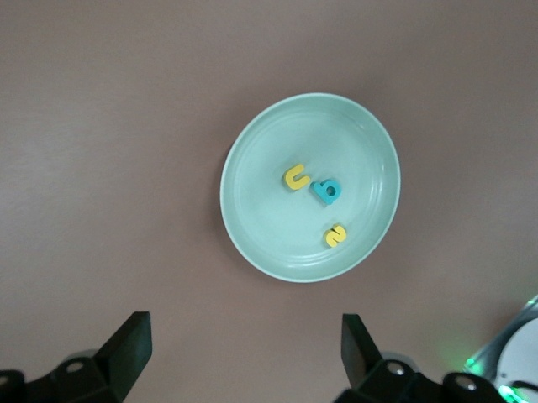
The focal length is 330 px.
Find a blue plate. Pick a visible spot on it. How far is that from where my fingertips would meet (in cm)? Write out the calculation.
Where the fingertips would meet: pixel (249, 321), depth ≈ 16.4 cm
Blue plate: pixel (277, 224), depth ≈ 35.5 cm
Forward = object depth - fingertip depth = 35.5 - 16.4 = 19.1 cm
Right of the fingertips ≈ 1.8 cm
Down from the fingertips ≈ -3.6 cm
Distance = √(forward² + right² + down²) = √(19.1² + 1.8² + (-3.6)²) = 19.5 cm
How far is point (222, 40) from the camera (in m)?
0.308
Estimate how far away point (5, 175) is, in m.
0.288
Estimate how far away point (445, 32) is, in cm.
36.4
